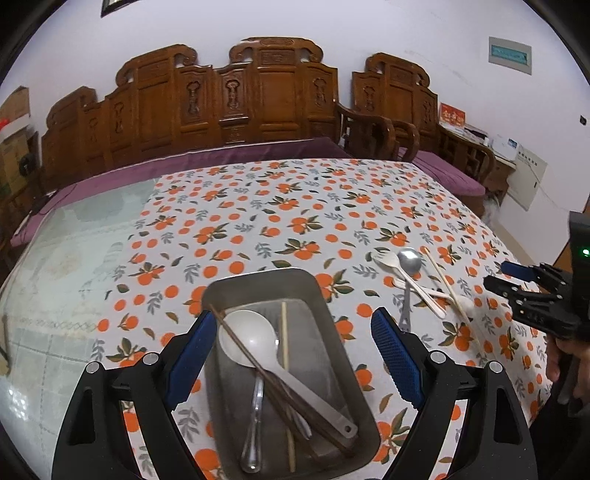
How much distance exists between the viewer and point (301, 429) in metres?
0.166

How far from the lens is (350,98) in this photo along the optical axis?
1.142m

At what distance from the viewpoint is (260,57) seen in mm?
893

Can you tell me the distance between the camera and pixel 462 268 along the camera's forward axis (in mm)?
331

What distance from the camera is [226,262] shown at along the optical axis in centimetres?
32.1

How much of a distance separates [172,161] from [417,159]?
129.0cm

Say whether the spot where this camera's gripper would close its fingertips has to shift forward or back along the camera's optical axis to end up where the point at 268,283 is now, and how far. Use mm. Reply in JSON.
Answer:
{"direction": "forward", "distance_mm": 122}

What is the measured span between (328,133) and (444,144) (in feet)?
2.812

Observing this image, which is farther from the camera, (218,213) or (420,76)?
(420,76)

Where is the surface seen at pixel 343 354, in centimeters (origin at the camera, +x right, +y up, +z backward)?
(4.4, -9.2, -18.6)

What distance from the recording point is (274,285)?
0.256m

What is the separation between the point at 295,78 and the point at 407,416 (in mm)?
1406

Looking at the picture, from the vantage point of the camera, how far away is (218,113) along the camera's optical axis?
1.013 metres

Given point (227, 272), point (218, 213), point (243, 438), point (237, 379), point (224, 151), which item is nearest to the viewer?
point (243, 438)

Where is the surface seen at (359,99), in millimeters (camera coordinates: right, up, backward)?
(394, 925, -1115)

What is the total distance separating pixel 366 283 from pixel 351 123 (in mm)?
974

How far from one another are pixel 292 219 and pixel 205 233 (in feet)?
0.511

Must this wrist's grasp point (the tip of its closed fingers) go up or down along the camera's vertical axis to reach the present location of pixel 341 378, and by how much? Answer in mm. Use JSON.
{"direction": "down", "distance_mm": 94}

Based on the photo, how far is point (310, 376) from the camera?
0.208 m

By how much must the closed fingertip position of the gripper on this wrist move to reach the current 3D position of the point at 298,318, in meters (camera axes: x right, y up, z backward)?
(0.004, -0.045, -0.129)

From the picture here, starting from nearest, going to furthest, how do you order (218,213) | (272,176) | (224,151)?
1. (218,213)
2. (272,176)
3. (224,151)

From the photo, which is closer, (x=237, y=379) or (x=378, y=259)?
(x=237, y=379)

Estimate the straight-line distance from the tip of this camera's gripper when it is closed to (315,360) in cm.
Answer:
12.4

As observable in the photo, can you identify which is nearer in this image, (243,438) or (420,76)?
(243,438)

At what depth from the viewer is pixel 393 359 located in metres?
0.086

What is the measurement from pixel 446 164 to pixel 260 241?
53.50 inches

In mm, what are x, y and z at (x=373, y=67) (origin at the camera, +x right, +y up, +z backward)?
(489, 1141, -1000)
